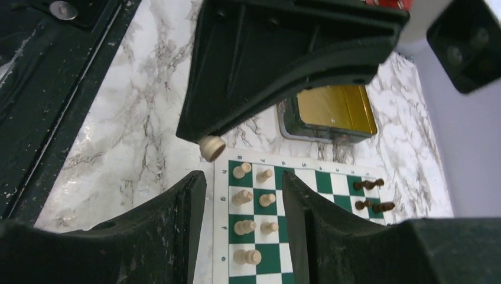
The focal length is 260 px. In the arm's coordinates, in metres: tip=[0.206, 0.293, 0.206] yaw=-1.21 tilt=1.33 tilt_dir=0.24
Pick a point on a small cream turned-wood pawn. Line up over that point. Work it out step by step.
Small cream turned-wood pawn: at (244, 257)
Where the gripper would land: (173, 219)
Gap right in the picture ≈ 0.080 m
Gap up in the picture ≈ -0.041 m
Picture right, in the arm's axes = (cos(yaw), sin(yaw)) = (cos(-1.21), sin(-1.21)) = (0.353, -0.936)
Picture up, in the arm's axes = (-sin(yaw), cos(yaw)) = (0.936, 0.353)
Move = gap right · picture right + gap up · picture up = 0.080 · (0.353, -0.936) + (-0.041) · (0.936, 0.353) = (-0.010, -0.089) m
Goal = tip + move = (0.206, 0.293) + (-0.010, -0.089) = (0.196, 0.204) m
Distance to move = √((-0.010)² + (-0.089)²) = 0.090 m
Lined up already (within 0.02 m)? 0.090 ≥ 0.02, so no
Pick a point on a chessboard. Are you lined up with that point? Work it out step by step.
Chessboard: at (331, 177)
Where the gripper would land: (173, 219)
Gap right in the picture ≈ 0.250 m
Gap up in the picture ≈ 0.083 m
Picture right, in the arm's axes = (cos(yaw), sin(yaw)) = (cos(-1.21), sin(-1.21)) = (0.353, -0.936)
Picture up, in the arm's axes = (-sin(yaw), cos(yaw)) = (0.936, 0.353)
Move = gap right · picture right + gap up · picture up = 0.250 · (0.353, -0.936) + 0.083 · (0.936, 0.353) = (0.166, -0.205) m
Goal = tip + move = (0.206, 0.293) + (0.166, -0.205) = (0.372, 0.088) m
Distance to move = √(0.166² + (-0.205)²) = 0.264 m
Lined up (within 0.02 m)? 0.264 ≥ 0.02, so no
